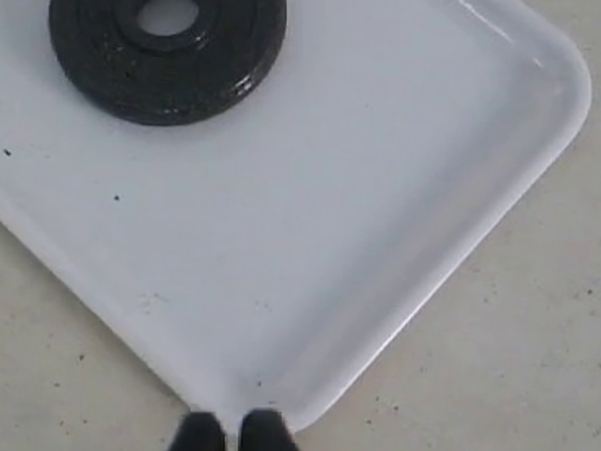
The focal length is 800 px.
The estimated depth of the spot at (289,399) from the camera is 0.280 m.
The camera's distance to the spot at (407,321) comes out to 0.284 m.
The spot at (46,267) lies at roughly 0.295 m from the camera.
